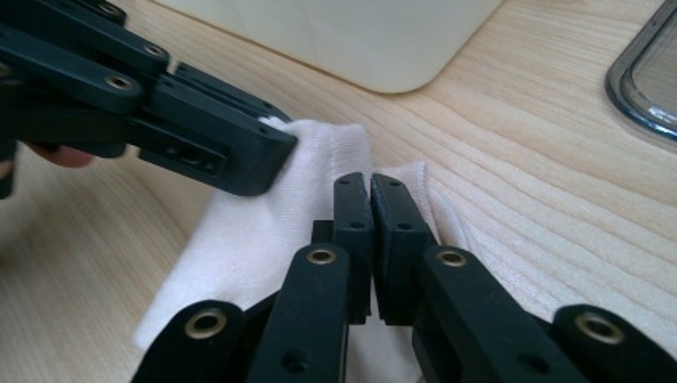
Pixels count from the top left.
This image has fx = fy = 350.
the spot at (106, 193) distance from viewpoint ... 16.7 cm
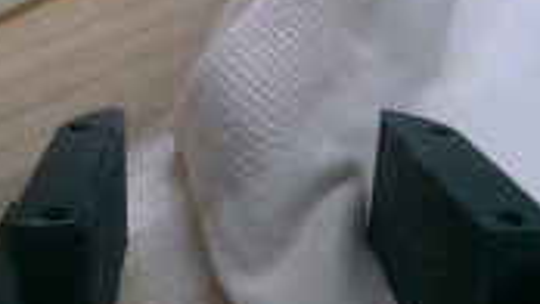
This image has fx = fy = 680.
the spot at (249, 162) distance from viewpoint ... 9.6 cm
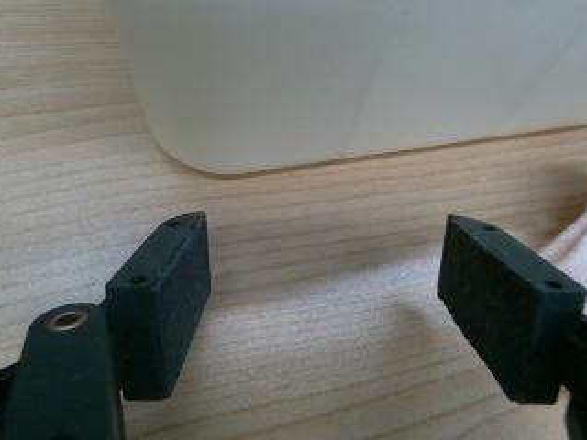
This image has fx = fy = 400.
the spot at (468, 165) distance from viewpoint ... 14.2 cm
